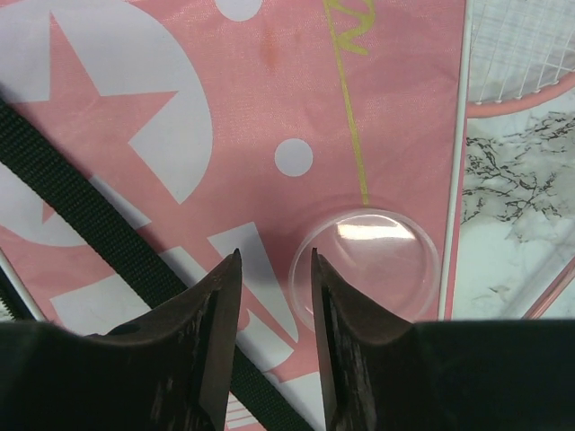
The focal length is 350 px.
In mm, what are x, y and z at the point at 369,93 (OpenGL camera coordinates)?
(31, 48, -138)

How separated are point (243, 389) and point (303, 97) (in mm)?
140

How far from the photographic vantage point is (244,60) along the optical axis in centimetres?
13.3

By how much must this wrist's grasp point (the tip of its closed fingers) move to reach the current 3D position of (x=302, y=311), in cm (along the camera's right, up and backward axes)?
(1.2, -2.5, -1.9)

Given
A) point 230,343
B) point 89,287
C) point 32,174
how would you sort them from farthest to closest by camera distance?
point 89,287 → point 32,174 → point 230,343

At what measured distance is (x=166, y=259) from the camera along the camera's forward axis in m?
0.159

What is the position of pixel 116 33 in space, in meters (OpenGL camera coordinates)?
(-0.064, 0.068, -0.128)

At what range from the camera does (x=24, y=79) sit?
0.130 meters

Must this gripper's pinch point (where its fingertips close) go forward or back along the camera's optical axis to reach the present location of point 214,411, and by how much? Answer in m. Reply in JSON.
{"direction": "back", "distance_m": 0.056}

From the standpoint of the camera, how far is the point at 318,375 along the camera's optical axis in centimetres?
18.0

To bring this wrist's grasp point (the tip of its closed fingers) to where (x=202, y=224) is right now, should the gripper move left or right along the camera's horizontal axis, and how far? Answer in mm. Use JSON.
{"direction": "left", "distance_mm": 32}

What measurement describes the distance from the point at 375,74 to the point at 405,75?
1.2 centimetres

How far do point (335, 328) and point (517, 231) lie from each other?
0.597 ft

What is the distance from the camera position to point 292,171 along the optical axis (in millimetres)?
148

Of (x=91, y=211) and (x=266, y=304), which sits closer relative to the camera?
(x=91, y=211)

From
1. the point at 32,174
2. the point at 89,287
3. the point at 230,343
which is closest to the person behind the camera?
the point at 230,343

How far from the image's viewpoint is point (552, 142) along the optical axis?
190 mm

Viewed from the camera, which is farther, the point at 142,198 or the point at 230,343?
the point at 142,198

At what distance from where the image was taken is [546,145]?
190 mm

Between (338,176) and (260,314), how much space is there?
0.246 ft

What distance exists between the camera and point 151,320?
83mm

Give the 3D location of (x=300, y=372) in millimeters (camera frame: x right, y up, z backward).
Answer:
(5, -79, -178)

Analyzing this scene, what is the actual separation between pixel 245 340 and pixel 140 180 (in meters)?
0.090

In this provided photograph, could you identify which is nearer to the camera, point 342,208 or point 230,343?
point 230,343

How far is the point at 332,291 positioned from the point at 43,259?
0.426 feet

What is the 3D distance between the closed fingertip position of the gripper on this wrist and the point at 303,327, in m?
0.042

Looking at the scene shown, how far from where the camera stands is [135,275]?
15.6 cm
